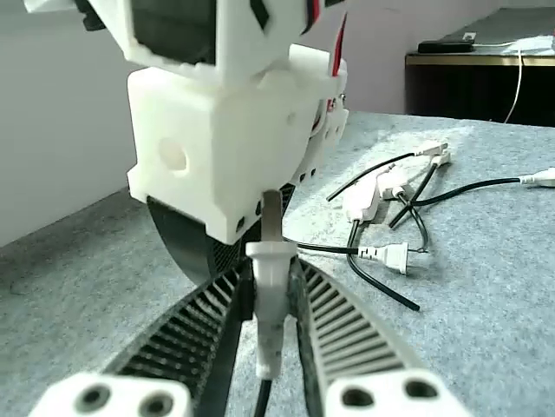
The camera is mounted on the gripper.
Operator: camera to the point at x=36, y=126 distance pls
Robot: Roughly 428mm from the viewpoint.
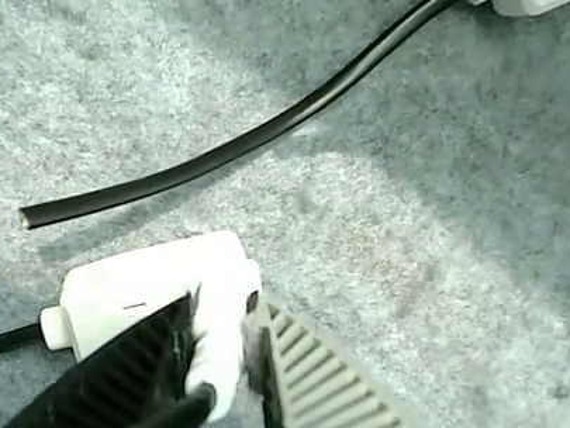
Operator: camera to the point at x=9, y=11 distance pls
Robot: Roughly 149mm from the viewpoint.
